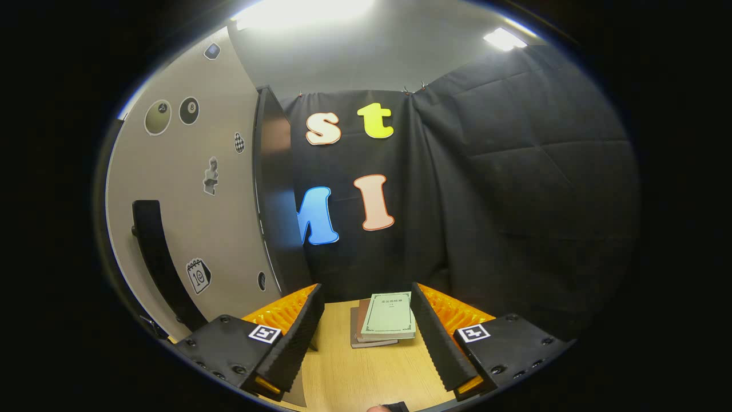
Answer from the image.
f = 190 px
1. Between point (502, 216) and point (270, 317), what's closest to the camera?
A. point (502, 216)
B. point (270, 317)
B. point (270, 317)
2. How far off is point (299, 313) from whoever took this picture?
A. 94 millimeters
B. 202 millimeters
A. 94 millimeters
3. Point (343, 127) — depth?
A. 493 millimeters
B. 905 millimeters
B. 905 millimeters
